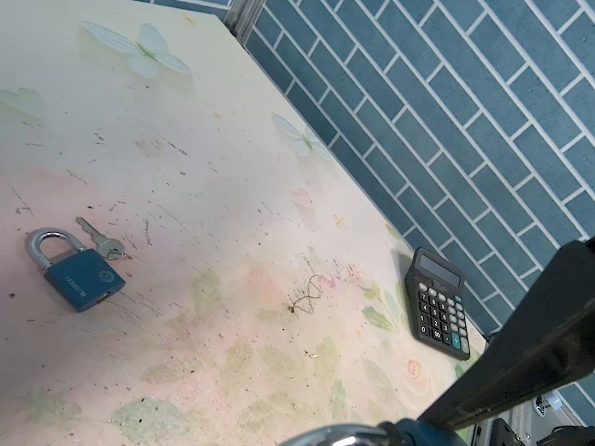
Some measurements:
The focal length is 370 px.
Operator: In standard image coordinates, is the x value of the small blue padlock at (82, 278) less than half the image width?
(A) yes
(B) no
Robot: (A) yes
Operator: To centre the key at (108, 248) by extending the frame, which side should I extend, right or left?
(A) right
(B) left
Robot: (B) left
